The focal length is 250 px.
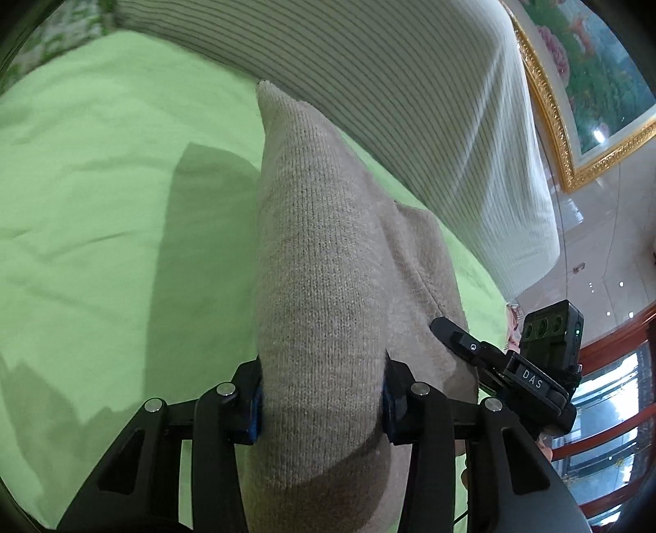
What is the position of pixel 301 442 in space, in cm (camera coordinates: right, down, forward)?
(-0.8, 5.5, 6.7)

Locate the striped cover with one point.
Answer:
(409, 102)

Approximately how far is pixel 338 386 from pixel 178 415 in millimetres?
56

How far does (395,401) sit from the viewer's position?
73 millimetres

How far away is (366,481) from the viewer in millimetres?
69

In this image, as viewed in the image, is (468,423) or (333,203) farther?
(333,203)

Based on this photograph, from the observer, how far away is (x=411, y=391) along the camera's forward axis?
0.074 meters

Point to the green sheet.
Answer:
(103, 213)

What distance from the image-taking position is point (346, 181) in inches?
4.32

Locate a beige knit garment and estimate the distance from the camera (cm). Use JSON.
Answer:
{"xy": [324, 286], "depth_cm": 8.8}

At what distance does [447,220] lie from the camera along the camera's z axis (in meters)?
0.466

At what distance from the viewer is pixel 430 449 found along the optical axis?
0.157 ft

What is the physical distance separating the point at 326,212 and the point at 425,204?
39.1 cm

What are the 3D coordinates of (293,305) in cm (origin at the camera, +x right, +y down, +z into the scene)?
(-1.1, 1.2, 8.6)

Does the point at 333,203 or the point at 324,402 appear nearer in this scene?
the point at 324,402

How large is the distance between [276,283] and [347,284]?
0.084 feet

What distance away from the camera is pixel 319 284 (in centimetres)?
8.8

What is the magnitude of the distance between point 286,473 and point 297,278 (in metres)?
0.070

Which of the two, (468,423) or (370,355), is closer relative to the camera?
(468,423)

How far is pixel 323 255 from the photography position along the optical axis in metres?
0.092
